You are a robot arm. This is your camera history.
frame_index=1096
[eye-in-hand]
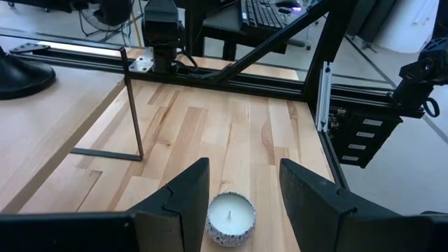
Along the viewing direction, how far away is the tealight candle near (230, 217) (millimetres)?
269

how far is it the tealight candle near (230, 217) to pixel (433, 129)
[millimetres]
2449

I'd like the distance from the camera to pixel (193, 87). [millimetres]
553

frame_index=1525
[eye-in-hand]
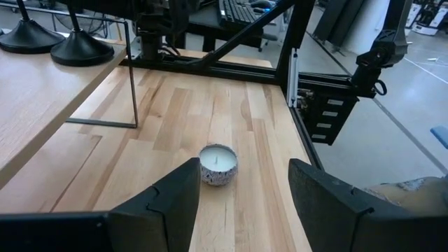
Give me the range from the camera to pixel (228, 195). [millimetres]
323

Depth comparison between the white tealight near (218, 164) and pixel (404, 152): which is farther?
pixel (404, 152)

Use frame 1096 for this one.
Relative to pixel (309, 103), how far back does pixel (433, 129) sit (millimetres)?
1391

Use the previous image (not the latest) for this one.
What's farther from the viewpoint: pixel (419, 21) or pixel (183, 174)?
pixel (419, 21)

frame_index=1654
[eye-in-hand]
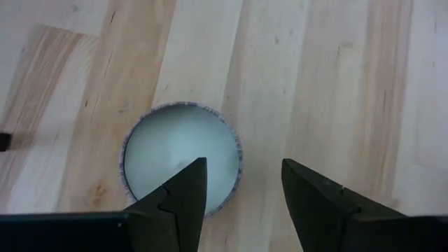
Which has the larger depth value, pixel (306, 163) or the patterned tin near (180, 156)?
pixel (306, 163)

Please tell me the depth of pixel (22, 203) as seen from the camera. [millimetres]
131

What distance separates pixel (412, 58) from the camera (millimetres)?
161

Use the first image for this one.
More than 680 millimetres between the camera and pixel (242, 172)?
no

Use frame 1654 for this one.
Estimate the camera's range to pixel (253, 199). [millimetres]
143

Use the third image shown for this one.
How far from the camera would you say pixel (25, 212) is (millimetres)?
131

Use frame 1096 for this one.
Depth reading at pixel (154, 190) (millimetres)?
321

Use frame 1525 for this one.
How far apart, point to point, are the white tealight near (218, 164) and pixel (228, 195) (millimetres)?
46

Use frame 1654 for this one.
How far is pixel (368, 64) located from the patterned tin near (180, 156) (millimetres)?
143

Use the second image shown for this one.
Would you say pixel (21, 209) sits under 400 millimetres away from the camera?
yes

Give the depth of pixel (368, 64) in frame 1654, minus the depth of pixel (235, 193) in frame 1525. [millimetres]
-170

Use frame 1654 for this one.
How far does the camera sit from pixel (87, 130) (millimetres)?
138

